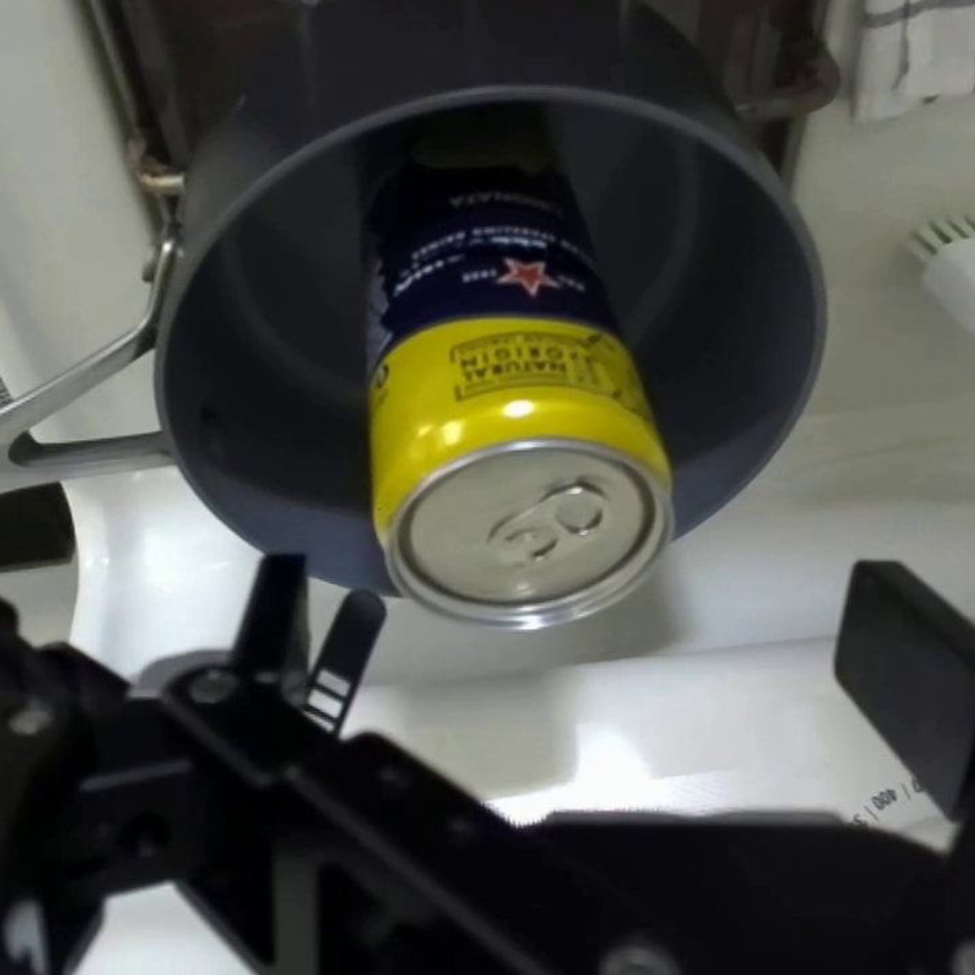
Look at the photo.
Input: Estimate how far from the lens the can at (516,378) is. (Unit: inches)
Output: Looking through the camera, the can at (516,378) is about 6.7 inches away.
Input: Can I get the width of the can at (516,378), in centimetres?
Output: The can at (516,378) is roughly 5.2 centimetres across.
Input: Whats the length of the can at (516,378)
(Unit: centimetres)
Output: The physical length of the can at (516,378) comes to roughly 10.1 centimetres.
